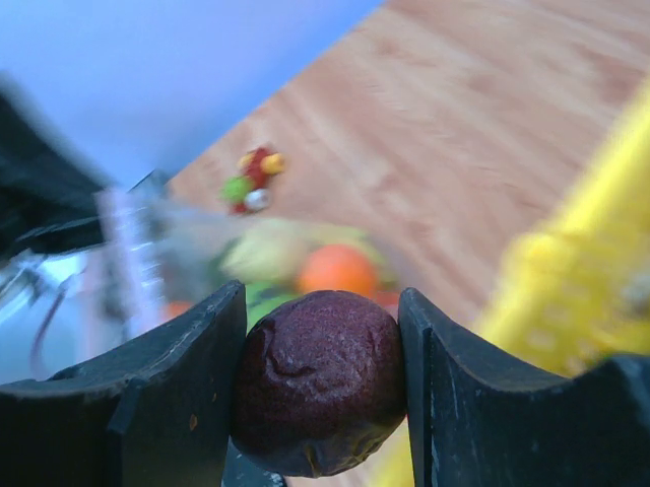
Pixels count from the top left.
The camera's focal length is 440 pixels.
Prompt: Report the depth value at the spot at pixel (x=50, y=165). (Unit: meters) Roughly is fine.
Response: 0.26

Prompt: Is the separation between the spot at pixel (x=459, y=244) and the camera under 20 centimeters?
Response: Nope

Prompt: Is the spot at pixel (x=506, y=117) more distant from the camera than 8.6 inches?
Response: Yep

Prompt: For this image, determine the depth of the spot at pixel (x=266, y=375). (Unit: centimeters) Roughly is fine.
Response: 12

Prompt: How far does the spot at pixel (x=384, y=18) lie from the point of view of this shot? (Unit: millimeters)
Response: 726

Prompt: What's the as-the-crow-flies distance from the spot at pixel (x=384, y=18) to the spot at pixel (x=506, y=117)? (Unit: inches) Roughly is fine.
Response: 13

